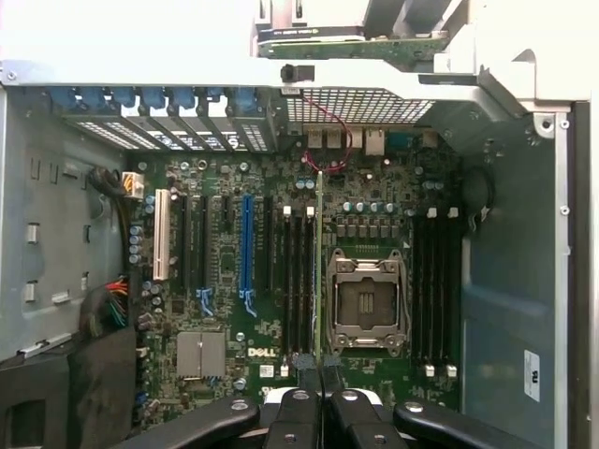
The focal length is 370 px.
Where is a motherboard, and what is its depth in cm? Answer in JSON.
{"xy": [279, 261], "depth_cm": 35.9}
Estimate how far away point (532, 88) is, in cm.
21.3
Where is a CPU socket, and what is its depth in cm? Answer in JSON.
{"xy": [367, 306], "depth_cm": 35.4}
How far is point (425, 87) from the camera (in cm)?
22.6
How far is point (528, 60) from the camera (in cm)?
21.9
